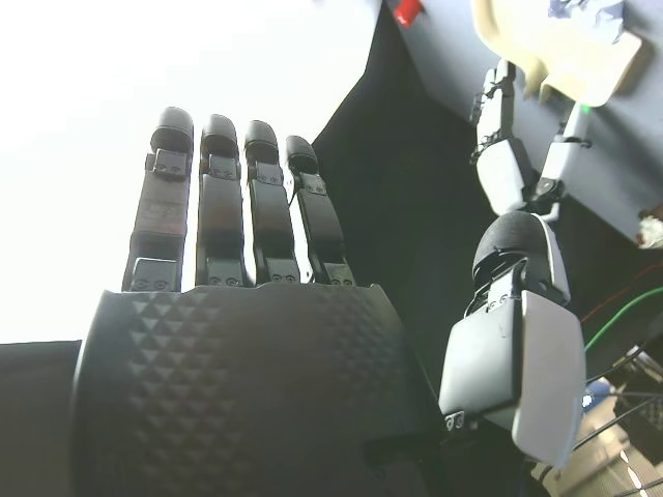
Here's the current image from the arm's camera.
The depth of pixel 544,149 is 583 millimeters.
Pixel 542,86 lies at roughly 385 millimeters from the camera.
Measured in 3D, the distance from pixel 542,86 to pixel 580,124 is 85 millimeters.
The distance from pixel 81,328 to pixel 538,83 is 792 millimeters.
